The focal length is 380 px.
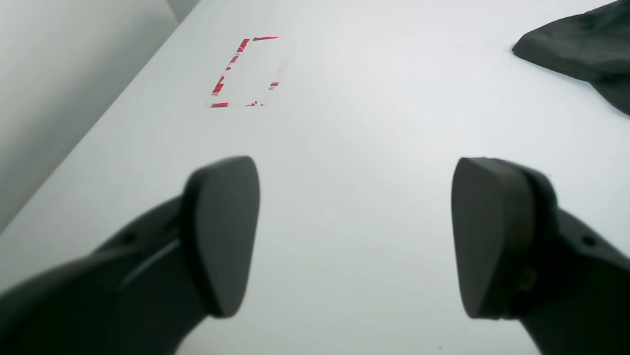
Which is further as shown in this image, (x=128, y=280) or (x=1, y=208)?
(x=1, y=208)

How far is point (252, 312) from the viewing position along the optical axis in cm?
26.6

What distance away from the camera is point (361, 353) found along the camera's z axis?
0.723 ft

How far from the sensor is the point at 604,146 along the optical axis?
0.877 feet

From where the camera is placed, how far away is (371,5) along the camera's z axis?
1.841 ft

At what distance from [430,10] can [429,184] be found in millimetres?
312

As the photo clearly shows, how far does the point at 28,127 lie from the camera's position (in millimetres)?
658

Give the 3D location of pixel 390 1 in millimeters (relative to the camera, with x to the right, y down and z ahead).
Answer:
(112, -256, 555)

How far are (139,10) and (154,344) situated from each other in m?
0.906

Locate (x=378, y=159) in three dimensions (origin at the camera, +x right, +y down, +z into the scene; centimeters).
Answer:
(5.8, -1.6, 33.4)

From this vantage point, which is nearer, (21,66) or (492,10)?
(492,10)

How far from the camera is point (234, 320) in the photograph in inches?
10.47

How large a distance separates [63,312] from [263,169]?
31.0cm

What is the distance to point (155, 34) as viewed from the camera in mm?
875

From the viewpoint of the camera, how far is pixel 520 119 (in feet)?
1.033

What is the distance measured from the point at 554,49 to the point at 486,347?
1.004 feet

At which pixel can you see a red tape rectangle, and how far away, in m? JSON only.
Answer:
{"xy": [243, 73], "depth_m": 0.515}

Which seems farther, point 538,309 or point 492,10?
point 492,10
